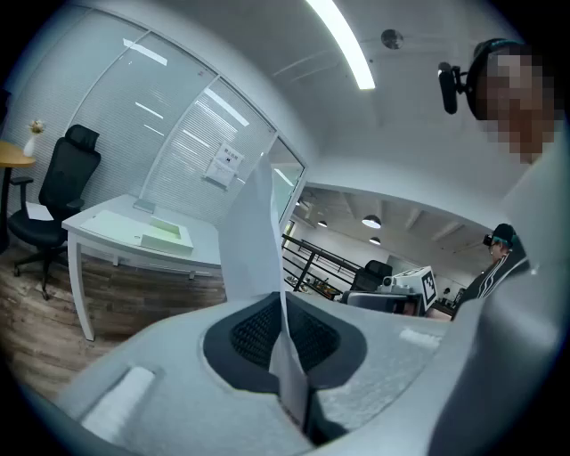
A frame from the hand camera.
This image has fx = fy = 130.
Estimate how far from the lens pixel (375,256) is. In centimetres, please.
510.8

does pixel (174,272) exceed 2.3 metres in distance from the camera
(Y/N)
N

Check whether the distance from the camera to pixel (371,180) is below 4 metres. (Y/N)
Y

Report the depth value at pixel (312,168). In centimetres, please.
267.1

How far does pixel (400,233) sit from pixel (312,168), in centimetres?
492.4

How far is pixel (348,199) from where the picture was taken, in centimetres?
456.1

